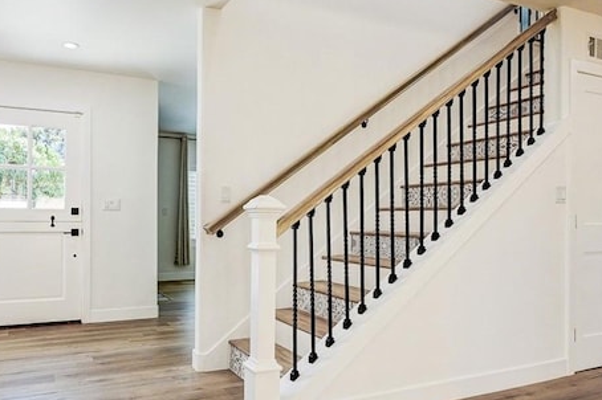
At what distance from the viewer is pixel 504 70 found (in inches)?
178

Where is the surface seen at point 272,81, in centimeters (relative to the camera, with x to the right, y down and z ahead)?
(-21, -85, 342)

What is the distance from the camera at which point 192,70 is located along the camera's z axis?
449 centimetres

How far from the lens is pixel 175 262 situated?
302 inches

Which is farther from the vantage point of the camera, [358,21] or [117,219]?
[117,219]

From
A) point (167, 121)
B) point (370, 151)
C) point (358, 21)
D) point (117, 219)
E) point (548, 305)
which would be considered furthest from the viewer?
point (167, 121)

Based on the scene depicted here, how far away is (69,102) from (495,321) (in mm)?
3995

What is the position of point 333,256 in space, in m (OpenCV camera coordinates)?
(0.24, 0.42, 3.60)

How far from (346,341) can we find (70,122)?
346 cm

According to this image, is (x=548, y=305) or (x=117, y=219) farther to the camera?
(x=117, y=219)

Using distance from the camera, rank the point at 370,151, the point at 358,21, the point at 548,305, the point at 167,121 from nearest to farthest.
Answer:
the point at 370,151 < the point at 548,305 < the point at 358,21 < the point at 167,121

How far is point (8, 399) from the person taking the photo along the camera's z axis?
2482 mm

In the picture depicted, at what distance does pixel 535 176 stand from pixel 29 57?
4.10m

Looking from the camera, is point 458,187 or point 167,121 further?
point 167,121

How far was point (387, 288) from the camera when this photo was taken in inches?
103

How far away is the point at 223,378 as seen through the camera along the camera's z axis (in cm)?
297

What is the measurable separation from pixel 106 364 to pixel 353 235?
6.50ft

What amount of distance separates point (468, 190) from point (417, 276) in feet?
3.51

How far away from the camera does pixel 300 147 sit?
11.5 feet

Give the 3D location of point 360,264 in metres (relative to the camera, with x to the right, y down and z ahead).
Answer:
(0.36, 0.41, 3.04)

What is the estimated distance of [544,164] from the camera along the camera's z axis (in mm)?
3180

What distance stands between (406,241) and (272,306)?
112 cm

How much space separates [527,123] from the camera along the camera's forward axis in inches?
149
